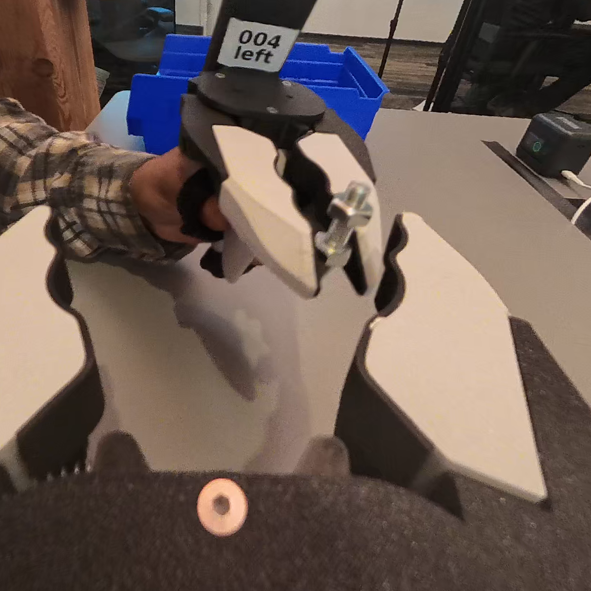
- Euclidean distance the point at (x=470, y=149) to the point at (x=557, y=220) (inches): 7
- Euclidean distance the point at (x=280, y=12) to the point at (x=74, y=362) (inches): 8
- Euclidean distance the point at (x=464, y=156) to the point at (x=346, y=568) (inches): 24
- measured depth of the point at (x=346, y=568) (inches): 2
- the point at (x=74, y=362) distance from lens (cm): 7
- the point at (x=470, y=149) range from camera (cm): 60
